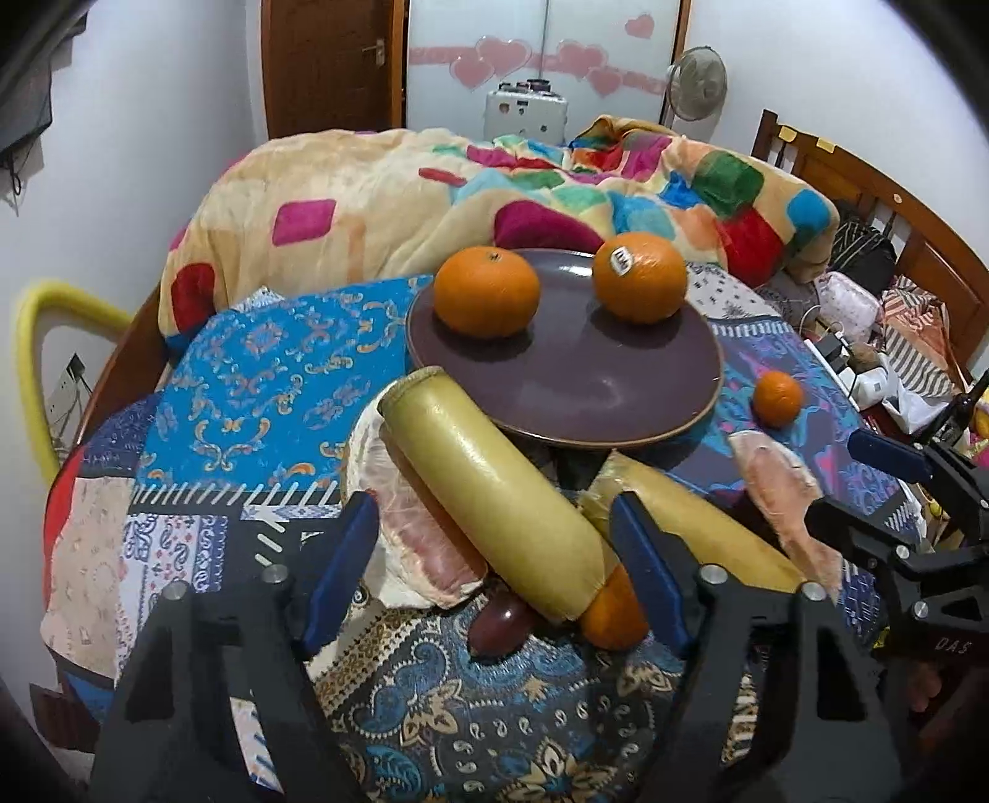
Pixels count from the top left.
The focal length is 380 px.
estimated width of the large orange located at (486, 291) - 60 mm
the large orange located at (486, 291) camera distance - 199 mm
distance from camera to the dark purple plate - 210 mm
